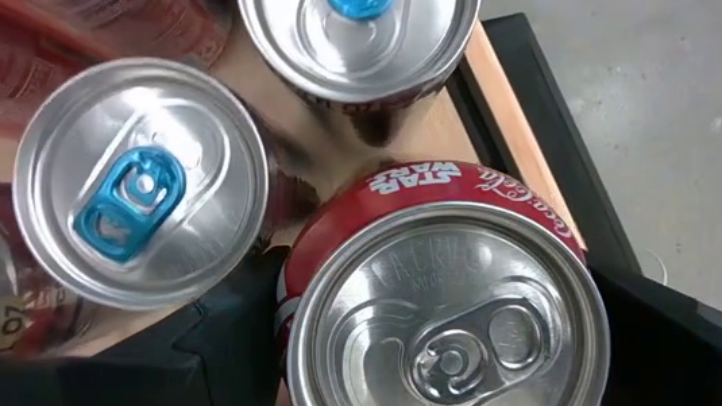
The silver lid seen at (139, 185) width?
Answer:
2.1 in
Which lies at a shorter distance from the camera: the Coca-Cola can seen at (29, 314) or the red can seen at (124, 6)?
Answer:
The Coca-Cola can
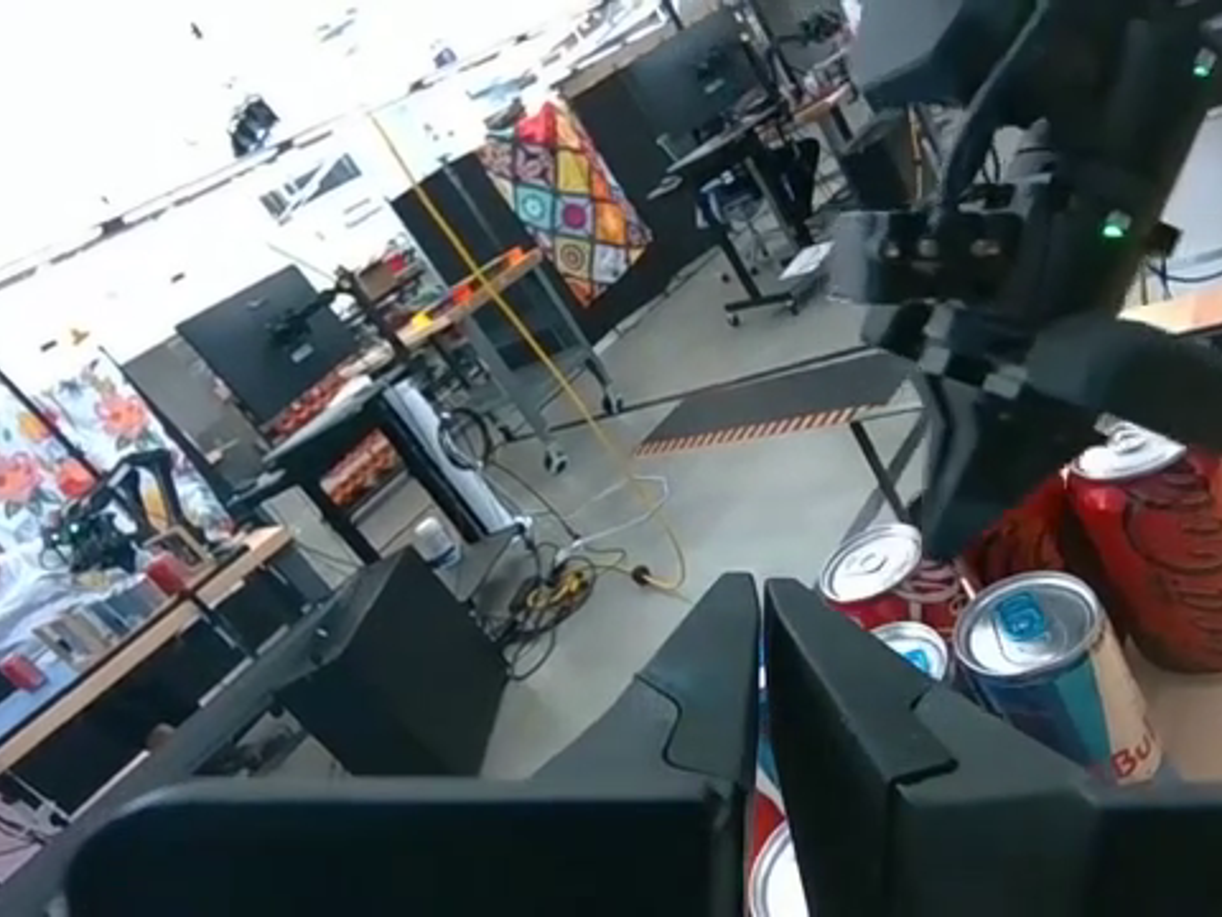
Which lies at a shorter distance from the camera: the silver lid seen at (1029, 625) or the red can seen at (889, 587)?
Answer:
The silver lid
